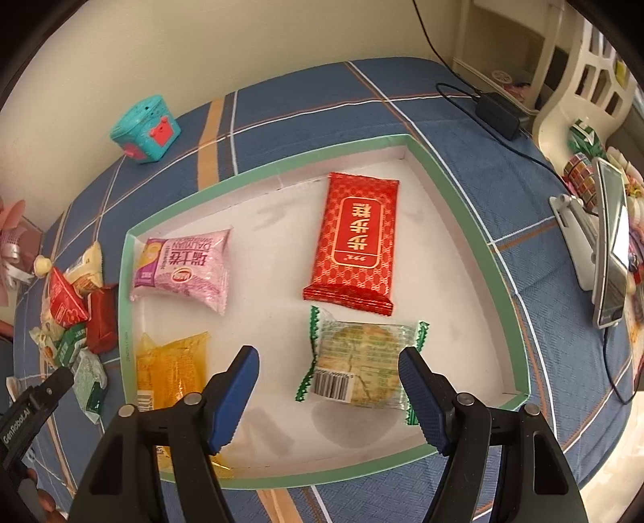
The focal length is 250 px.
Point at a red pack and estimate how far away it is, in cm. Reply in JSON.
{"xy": [354, 258], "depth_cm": 16.6}
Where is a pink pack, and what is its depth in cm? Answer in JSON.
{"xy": [188, 266], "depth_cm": 15.6}
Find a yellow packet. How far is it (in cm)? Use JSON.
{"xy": [171, 371], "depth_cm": 12.9}
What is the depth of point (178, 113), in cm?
31.2
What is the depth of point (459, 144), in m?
0.212
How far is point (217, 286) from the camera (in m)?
0.163
